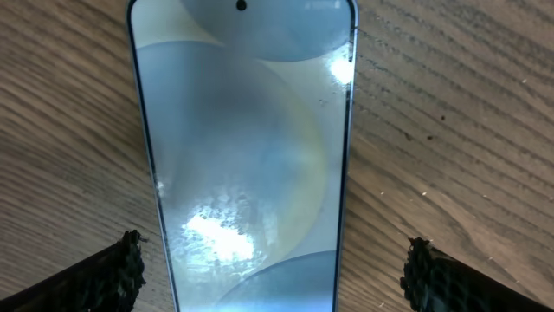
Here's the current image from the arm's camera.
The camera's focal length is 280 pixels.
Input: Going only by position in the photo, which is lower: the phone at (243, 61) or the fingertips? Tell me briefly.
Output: The fingertips are lower in the photo.
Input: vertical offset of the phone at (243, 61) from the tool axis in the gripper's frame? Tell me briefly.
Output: Around 0.059 metres up, I think.
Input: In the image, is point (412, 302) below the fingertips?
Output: Yes.
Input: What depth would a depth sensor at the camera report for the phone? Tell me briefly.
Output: Its depth is about 0.096 metres.
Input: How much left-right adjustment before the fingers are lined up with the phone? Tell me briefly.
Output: From here, 0.011 metres left.
